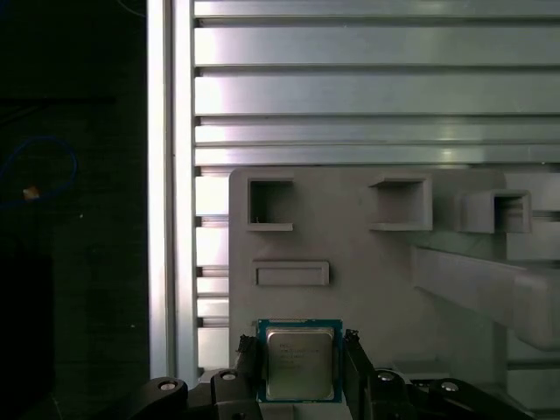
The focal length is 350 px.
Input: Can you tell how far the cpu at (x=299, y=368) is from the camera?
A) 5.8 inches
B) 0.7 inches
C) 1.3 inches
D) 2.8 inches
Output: A
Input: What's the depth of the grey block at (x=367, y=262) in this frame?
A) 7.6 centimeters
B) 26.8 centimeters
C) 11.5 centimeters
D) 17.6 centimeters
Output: B
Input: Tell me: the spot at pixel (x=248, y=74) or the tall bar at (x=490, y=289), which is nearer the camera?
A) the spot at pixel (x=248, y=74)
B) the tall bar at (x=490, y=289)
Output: B
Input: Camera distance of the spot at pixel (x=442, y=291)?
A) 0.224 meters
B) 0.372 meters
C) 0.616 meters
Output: A
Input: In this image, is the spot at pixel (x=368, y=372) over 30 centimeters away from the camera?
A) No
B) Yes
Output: A
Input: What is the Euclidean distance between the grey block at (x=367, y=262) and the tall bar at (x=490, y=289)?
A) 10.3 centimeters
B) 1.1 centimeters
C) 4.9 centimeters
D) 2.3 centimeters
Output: A
